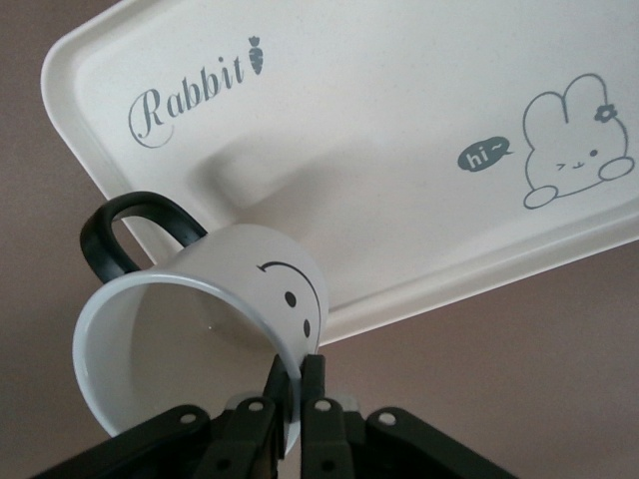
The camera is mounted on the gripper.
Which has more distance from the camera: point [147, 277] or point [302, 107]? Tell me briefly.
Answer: Point [302, 107] is further away.
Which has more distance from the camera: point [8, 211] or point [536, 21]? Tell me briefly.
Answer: Point [8, 211] is further away.
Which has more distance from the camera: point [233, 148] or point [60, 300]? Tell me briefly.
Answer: Point [60, 300] is further away.
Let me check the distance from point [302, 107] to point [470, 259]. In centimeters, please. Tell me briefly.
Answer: Straight line: 14 cm.
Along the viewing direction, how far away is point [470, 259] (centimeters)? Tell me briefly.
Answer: I'd estimate 24 cm.
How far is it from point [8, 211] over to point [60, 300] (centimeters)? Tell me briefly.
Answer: 7 cm or so.
